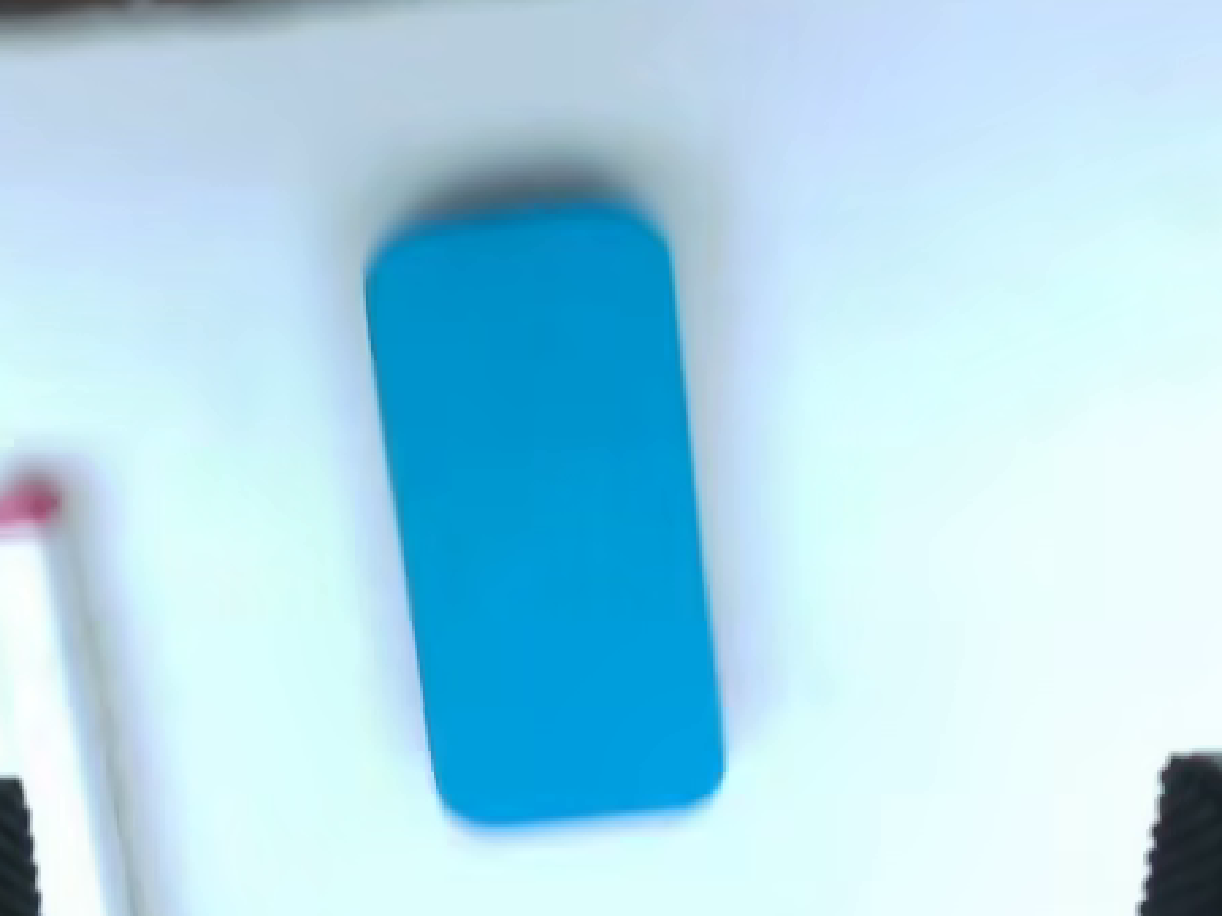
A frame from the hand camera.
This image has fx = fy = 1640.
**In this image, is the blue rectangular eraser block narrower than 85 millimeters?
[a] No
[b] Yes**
[b]

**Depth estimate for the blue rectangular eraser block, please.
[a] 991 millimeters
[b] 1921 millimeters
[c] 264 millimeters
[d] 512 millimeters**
[c]

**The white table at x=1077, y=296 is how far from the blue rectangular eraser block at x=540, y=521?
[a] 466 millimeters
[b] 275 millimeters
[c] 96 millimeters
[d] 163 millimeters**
[c]

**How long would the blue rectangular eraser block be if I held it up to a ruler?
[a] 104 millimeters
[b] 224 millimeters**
[a]

